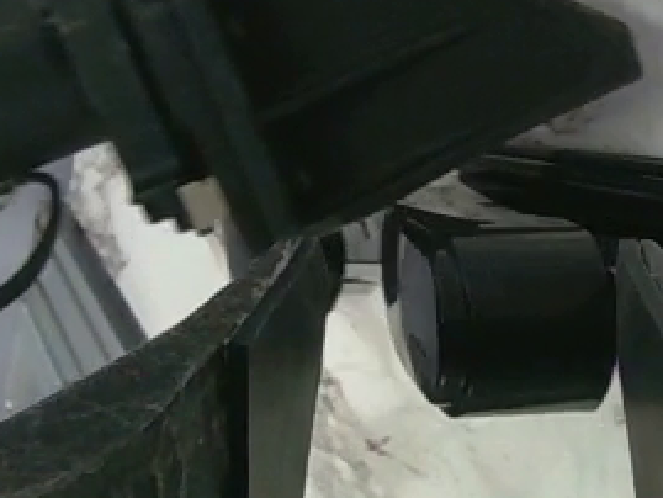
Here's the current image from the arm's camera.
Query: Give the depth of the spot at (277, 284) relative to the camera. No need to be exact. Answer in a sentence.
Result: Along the camera's viewing axis, the spot at (277, 284) is 13cm out.
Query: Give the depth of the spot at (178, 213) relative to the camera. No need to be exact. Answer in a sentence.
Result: Along the camera's viewing axis, the spot at (178, 213) is 20cm out.
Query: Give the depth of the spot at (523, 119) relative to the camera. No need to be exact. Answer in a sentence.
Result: Along the camera's viewing axis, the spot at (523, 119) is 21cm out.
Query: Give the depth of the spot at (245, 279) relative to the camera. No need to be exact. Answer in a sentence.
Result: Along the camera's viewing axis, the spot at (245, 279) is 13cm out.
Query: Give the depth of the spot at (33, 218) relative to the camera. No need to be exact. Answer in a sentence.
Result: Along the camera's viewing axis, the spot at (33, 218) is 72cm out.
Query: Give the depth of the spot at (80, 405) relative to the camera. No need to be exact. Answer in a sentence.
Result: Along the camera's viewing axis, the spot at (80, 405) is 10cm out.
